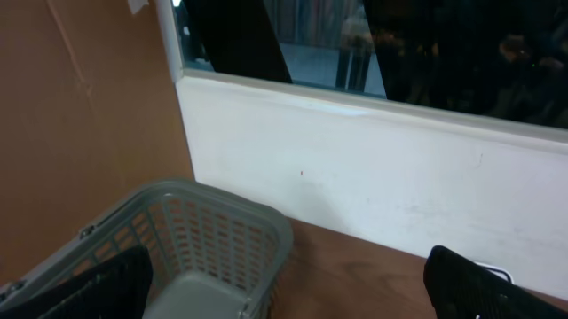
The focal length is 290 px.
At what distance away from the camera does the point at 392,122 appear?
58.1cm

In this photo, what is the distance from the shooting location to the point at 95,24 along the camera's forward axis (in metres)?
0.513

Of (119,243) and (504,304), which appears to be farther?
(119,243)

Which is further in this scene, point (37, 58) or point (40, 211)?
point (40, 211)

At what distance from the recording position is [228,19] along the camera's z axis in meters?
0.632

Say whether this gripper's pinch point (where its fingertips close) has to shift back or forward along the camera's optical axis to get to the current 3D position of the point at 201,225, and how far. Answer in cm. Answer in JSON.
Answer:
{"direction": "forward", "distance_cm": 45.9}

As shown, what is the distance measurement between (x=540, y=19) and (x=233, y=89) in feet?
1.878

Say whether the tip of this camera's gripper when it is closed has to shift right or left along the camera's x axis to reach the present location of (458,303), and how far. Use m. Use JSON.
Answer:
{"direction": "right", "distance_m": 0.048}

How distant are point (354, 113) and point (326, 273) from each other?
1.275 feet

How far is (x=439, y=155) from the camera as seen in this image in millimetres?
580

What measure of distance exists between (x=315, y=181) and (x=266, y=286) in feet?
1.322

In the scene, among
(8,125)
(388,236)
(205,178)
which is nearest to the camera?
(8,125)

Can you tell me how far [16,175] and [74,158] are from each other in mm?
91

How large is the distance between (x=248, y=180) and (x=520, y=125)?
63.9 centimetres

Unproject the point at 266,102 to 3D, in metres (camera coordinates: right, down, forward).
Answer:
(-0.045, -0.132, 0.666)

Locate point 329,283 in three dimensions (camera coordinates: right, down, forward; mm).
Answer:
(103, 294, 678)

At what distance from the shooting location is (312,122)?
65.1cm

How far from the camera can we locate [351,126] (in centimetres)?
61.9

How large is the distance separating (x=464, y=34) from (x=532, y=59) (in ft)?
0.385

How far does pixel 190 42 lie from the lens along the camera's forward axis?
70.1cm

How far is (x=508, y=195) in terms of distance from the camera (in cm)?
57.1

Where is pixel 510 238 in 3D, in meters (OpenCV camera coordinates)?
(0.490, 0.173, 0.622)

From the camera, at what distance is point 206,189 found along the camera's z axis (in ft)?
1.708

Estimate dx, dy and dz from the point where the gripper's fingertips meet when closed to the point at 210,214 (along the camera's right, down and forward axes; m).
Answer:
(-0.137, 0.067, 0.431)

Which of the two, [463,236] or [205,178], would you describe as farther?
[205,178]

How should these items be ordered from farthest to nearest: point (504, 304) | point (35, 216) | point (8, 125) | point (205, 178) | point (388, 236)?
1. point (205, 178)
2. point (388, 236)
3. point (35, 216)
4. point (8, 125)
5. point (504, 304)

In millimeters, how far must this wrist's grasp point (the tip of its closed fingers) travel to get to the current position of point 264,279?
305
